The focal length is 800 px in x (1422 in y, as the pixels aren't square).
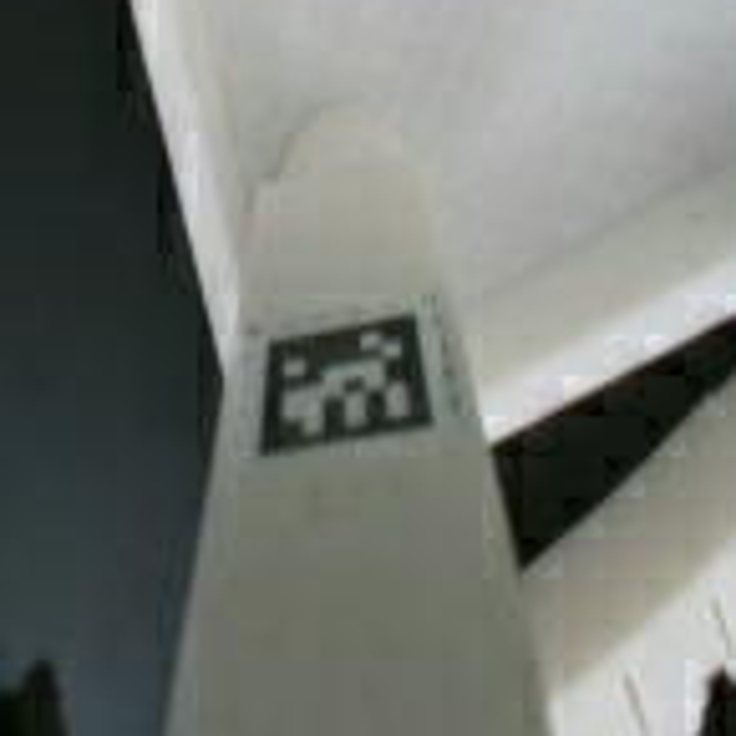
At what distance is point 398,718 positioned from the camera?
0.065 m

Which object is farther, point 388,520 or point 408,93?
point 408,93

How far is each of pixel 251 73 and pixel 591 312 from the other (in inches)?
2.99

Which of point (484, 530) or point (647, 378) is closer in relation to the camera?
point (484, 530)

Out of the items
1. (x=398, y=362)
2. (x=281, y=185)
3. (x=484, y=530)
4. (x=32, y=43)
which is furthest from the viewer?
(x=32, y=43)

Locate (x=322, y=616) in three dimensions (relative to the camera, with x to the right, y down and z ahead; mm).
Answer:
(-4, 13, 73)

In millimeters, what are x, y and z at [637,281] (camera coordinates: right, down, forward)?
(54, -10, 164)

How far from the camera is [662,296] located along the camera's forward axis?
0.157 meters

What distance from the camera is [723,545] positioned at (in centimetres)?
17.2

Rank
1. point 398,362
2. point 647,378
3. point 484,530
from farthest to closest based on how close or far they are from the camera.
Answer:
point 647,378 > point 398,362 > point 484,530

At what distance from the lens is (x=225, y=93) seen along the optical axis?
0.558ft

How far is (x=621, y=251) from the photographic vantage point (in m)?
0.172

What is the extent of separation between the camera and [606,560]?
189 mm

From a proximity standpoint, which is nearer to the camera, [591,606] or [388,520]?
[388,520]

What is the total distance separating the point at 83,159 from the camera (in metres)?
0.175

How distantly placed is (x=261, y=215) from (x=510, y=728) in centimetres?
8.7

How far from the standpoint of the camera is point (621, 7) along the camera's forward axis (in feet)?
0.558

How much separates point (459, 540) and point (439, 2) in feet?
0.344

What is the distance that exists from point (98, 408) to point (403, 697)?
0.460 ft

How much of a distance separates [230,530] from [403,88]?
0.336 feet

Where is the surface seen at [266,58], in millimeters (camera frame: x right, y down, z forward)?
(-22, -37, 169)

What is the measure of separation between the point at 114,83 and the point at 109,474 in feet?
0.178

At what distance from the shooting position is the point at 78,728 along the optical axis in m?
0.209
